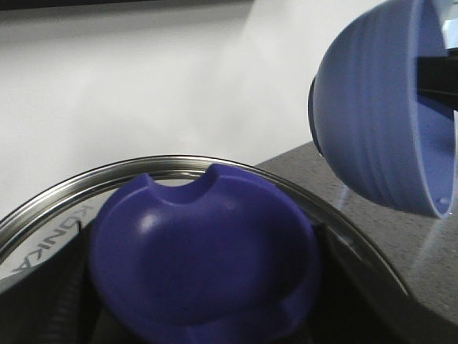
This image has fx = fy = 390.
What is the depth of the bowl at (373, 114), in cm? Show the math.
Real span ~ 12.6 cm
Opposite edges: (369, 10), (391, 207)
Apparent span = sqrt((391 - 369)**2 + (207 - 10)**2) = 198 px
Depth = focal length * real span / apparent span = 390 * 12.6 / 198 = 24.8 cm
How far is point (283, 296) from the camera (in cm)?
10.1
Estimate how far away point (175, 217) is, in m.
0.115
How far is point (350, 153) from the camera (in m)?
0.247
